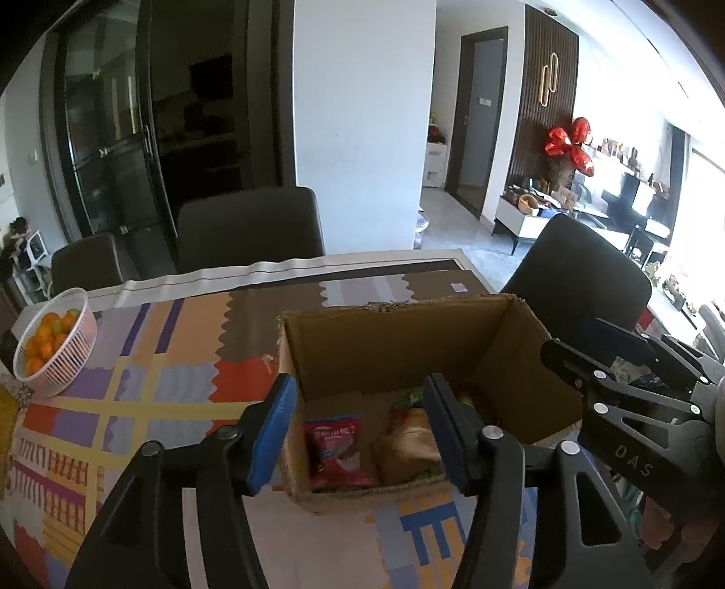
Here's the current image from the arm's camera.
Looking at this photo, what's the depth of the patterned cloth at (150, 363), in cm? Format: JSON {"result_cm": 34.6}
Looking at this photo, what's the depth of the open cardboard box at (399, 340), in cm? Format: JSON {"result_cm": 26.3}
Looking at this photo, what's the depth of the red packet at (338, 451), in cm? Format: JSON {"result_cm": 23.2}
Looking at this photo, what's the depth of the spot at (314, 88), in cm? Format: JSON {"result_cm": 86.4}
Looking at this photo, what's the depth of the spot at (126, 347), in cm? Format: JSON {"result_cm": 36.3}
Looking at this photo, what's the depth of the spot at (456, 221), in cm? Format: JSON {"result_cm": 251.7}
